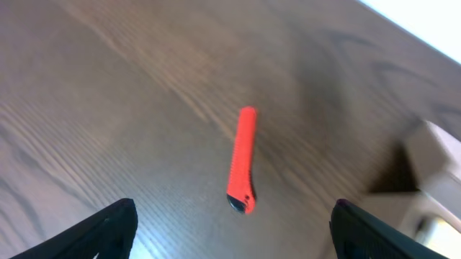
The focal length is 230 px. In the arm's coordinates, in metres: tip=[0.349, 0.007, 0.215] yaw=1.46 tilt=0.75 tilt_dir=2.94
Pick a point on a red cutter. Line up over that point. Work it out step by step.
Red cutter: pixel (242, 160)
Where the gripper would land: (216, 202)
Error right in the picture ≈ 0.032 m
Error up in the picture ≈ 0.056 m
Picture right, in the arm's axes = (cos(yaw), sin(yaw)) = (cos(1.46), sin(1.46)) = (0.111, 0.994)
Picture up, in the arm's axes = (-sin(yaw), cos(yaw)) = (-0.994, 0.111)
Move = error right × picture right + error up × picture up = 0.032 × (0.111, 0.994) + 0.056 × (-0.994, 0.111) = (-0.052, 0.038) m
Goal = tip + move = (0.349, 0.007) + (-0.052, 0.038) = (0.297, 0.045) m
Distance to move = √((-0.052)² + 0.038²) = 0.064 m
Already lined up (within 0.02 m)? 0.064 ≥ 0.02, so no
